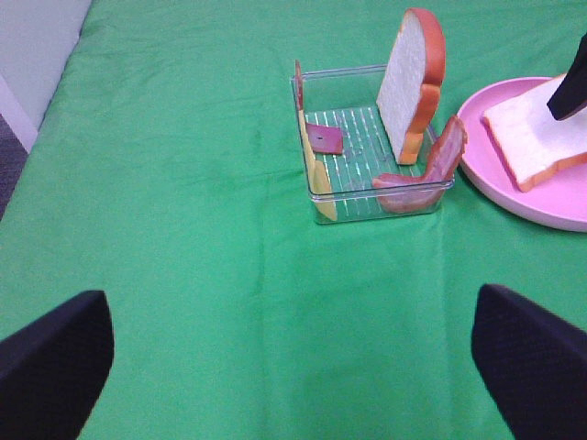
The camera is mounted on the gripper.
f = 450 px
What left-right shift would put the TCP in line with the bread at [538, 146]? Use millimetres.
right: 255 mm
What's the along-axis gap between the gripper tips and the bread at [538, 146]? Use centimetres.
34.5 cm
